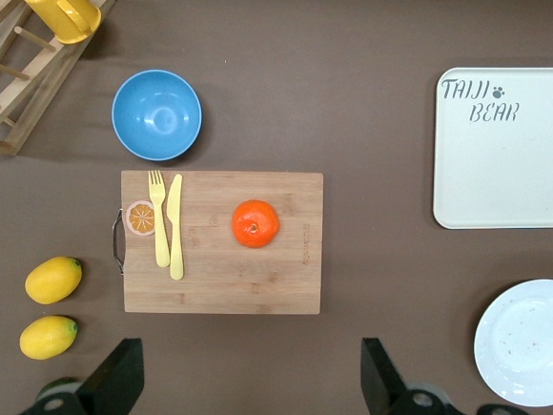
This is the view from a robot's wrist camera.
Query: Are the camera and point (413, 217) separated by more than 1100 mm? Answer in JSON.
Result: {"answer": false}
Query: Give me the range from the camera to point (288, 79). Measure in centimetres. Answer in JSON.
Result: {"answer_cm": 60.2}
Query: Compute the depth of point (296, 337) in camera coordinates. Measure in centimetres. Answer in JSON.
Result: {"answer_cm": 64.2}
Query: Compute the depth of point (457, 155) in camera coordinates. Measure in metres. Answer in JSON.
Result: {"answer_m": 0.614}
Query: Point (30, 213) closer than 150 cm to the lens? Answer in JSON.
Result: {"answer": true}
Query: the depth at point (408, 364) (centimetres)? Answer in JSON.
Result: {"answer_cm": 65.0}
